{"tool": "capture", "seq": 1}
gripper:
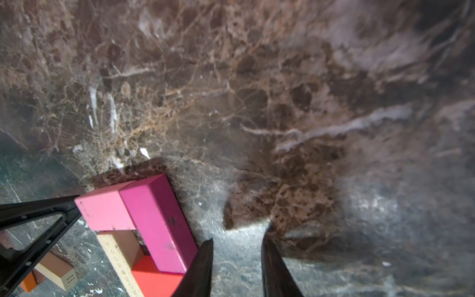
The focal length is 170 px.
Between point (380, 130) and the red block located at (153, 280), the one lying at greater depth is the red block located at (153, 280).
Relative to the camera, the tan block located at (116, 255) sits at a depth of 0.136 metres.
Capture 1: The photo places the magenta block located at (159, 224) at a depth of 0.101 metres.
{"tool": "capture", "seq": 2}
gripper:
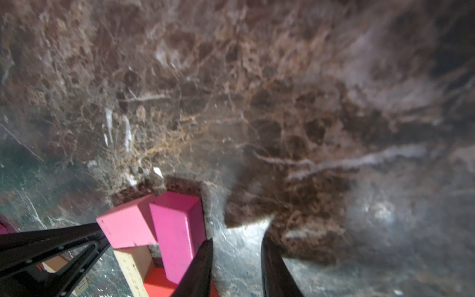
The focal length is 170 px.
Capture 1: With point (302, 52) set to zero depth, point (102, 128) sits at 0.054 metres.
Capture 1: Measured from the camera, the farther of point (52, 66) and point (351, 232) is point (52, 66).
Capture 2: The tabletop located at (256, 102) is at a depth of 0.074 metres.
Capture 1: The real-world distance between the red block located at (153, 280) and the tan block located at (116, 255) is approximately 0.040 metres.
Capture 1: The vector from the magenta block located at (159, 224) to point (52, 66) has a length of 0.127 metres.
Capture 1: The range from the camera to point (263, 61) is 0.068 metres.
